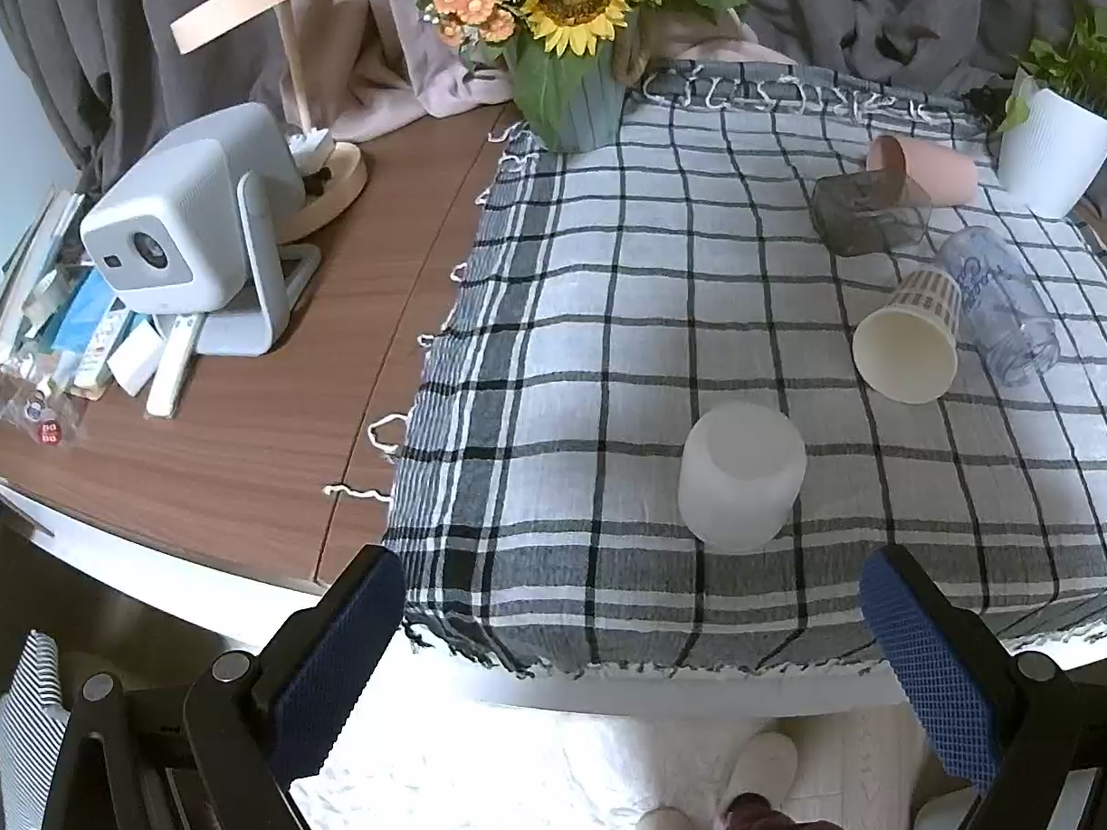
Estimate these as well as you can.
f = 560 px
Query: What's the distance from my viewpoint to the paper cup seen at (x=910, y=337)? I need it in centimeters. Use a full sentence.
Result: Seen from the camera, the paper cup seen at (x=910, y=337) lies at a depth of 32.5 centimeters.
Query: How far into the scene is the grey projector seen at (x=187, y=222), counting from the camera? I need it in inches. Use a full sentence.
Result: The grey projector seen at (x=187, y=222) is at a depth of 11.1 inches.
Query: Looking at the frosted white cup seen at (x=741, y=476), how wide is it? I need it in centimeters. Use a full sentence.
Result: In reality, the frosted white cup seen at (x=741, y=476) is 6.2 centimeters wide.
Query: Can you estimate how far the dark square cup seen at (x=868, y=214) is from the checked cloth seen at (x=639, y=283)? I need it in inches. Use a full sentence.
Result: Taking depth into account, the checked cloth seen at (x=639, y=283) and the dark square cup seen at (x=868, y=214) are 7.8 inches apart.
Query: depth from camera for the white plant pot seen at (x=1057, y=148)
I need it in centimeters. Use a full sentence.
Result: The white plant pot seen at (x=1057, y=148) has a depth from the camera of 43.0 centimeters.
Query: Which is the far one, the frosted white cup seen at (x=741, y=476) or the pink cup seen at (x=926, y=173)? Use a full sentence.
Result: Of the frosted white cup seen at (x=741, y=476) and the pink cup seen at (x=926, y=173), the one farther from the camera is the pink cup.
